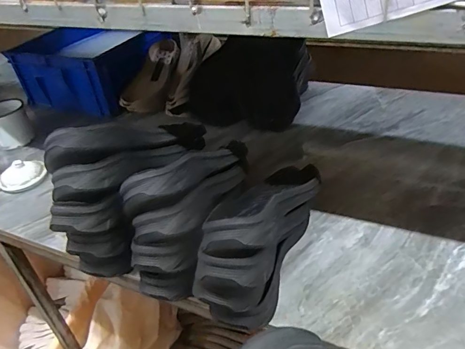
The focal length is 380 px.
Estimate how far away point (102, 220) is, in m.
0.550
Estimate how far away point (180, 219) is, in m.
0.539
